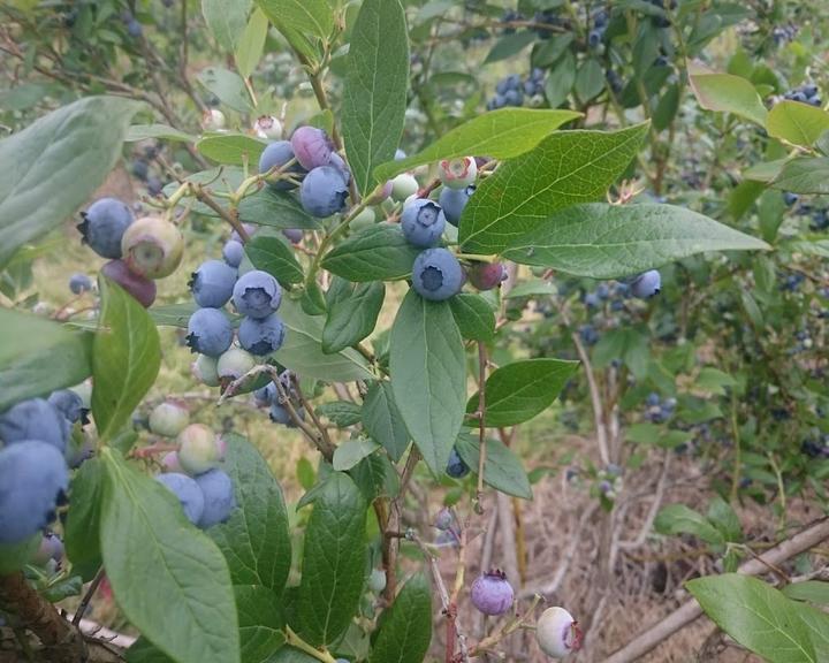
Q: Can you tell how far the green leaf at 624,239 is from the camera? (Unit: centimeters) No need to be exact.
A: About 29 cm
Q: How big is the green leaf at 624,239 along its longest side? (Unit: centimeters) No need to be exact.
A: About 7 cm
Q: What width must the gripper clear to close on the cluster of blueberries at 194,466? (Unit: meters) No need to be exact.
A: About 0.02 m
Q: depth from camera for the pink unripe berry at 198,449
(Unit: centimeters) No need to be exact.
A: About 27 cm
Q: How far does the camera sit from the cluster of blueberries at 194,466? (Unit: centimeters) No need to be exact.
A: About 27 cm
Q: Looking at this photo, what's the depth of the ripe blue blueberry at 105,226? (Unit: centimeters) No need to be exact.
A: About 27 cm
